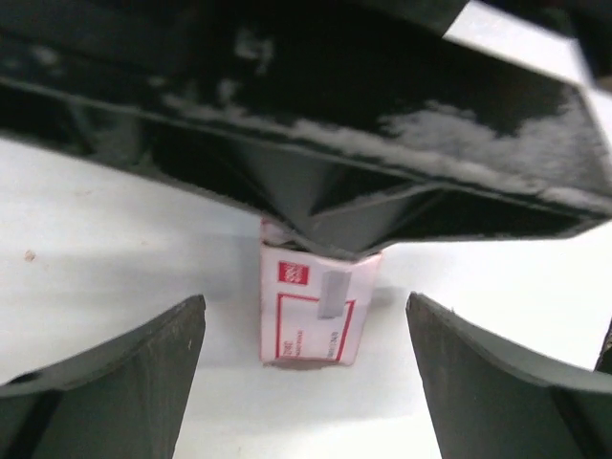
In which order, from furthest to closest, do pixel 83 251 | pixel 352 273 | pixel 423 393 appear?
pixel 423 393 → pixel 83 251 → pixel 352 273

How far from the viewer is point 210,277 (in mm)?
154

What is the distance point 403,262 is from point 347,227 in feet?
0.239

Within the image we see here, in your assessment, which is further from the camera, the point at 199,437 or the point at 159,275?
the point at 199,437

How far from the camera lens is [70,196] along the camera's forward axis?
0.458ft

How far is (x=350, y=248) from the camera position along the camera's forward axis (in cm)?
9.8

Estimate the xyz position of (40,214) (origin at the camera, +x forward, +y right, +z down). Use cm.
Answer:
(14.2, -10.3, -0.7)

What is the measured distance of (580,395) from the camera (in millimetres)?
53

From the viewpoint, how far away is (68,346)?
166 millimetres

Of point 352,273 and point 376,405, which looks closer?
point 352,273

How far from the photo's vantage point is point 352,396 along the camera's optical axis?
0.179 m

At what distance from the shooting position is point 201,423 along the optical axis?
0.606ft

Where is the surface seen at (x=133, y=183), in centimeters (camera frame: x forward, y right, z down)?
(13.8, -6.5, -1.8)

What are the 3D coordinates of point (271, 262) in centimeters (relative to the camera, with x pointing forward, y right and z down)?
(12.4, -1.3, 1.0)

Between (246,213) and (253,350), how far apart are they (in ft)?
0.214

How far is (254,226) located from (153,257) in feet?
0.144

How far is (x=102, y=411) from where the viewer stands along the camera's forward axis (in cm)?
7.0

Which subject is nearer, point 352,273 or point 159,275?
point 352,273

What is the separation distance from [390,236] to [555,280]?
11.1 cm

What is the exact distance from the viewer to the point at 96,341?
16.5 cm

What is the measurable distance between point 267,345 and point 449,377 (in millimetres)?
76

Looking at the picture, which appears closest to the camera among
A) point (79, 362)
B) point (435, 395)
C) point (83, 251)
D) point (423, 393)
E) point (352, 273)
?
point (79, 362)
